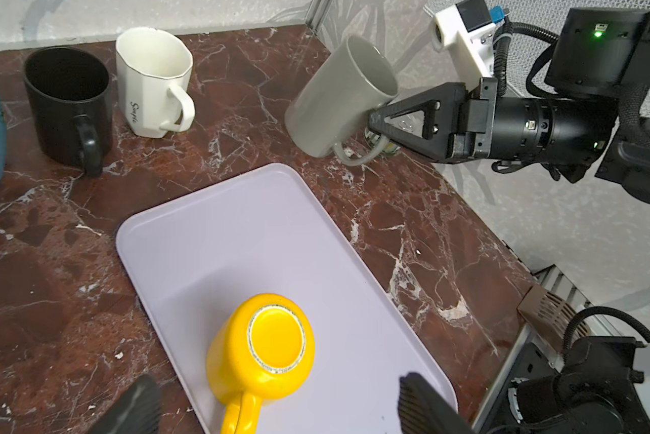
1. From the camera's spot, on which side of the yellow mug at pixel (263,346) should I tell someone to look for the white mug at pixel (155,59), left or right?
Left.
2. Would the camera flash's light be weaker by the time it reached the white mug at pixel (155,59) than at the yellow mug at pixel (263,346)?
Yes.
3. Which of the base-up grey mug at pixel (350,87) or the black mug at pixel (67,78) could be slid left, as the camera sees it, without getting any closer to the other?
The black mug.
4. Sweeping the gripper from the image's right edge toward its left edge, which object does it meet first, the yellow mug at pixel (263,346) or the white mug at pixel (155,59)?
The yellow mug.
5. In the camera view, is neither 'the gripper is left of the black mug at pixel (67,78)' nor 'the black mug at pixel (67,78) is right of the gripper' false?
No.
